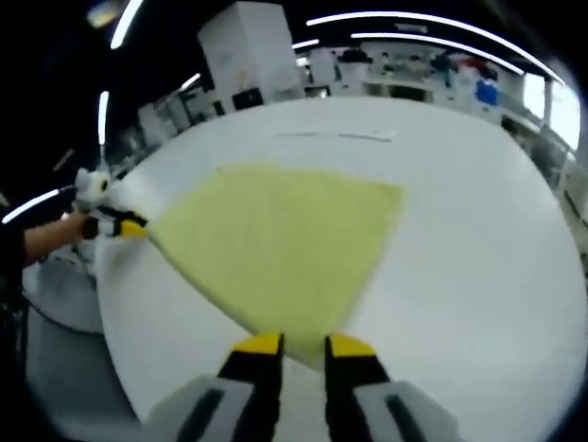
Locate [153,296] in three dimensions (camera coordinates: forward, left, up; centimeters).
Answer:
(19.1, 17.7, -8.9)

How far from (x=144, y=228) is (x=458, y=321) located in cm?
45.8

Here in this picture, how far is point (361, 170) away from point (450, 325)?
235 mm

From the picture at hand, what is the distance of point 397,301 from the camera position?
0.432ft

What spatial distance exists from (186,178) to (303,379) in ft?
1.664

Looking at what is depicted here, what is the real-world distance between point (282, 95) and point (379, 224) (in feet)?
9.693

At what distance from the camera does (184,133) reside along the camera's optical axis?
1.422 metres

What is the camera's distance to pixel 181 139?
117.1 centimetres

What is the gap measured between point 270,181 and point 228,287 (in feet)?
0.600

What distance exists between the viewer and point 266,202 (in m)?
0.267

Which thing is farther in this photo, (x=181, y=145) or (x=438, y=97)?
(x=438, y=97)

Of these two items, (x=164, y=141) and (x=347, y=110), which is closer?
(x=347, y=110)

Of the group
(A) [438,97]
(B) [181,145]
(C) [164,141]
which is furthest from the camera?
(C) [164,141]

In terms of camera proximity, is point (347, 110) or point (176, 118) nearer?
point (347, 110)

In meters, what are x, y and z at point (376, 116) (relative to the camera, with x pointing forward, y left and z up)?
(0.497, -0.239, 0.315)

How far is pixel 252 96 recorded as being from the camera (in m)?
2.253

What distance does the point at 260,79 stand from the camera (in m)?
2.176

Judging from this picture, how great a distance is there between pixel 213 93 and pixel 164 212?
3.244 m

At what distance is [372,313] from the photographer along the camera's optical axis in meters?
0.131

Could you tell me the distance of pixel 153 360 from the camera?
0.128 metres

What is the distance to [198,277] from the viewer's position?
0.196 meters

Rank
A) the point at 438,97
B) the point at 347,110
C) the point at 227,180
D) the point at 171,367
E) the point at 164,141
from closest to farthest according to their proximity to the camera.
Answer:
the point at 171,367 < the point at 227,180 < the point at 347,110 < the point at 438,97 < the point at 164,141

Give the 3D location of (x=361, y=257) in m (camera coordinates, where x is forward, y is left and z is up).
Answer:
(0.167, -0.060, -0.032)
